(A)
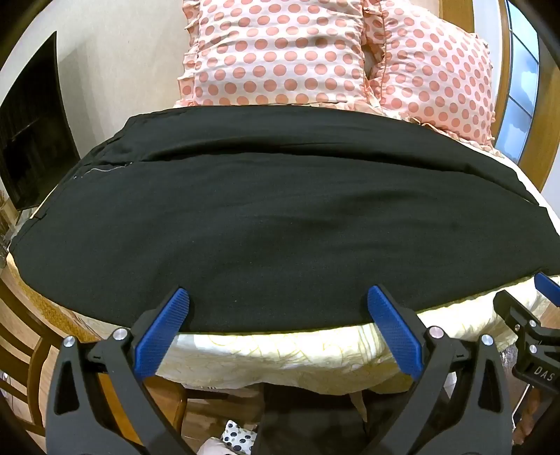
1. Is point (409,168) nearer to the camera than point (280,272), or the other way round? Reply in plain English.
Should be point (280,272).
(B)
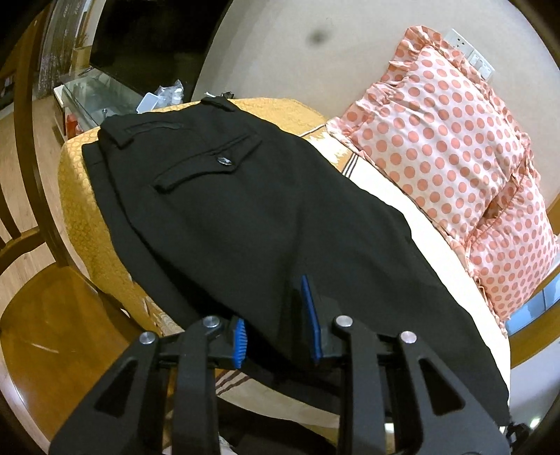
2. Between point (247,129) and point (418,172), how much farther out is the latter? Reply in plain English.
Close to 18.5 centimetres.
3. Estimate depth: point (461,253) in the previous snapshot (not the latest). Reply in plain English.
Around 12.3 centimetres.
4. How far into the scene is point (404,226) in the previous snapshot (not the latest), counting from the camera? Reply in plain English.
It's 14.3 centimetres away.
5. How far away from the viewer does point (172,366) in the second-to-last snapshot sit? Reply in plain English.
Around 10.0 centimetres.
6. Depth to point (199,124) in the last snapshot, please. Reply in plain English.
18.3 centimetres, roughly.
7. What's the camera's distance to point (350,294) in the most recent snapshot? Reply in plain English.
Roughly 14.4 centimetres from the viewpoint.
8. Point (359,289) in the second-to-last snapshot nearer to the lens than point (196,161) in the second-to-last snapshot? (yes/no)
Yes.
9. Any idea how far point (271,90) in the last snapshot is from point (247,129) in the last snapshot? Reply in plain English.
They're about 49.1 centimetres apart.
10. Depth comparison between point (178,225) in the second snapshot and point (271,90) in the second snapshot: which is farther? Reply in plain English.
Point (271,90) in the second snapshot.
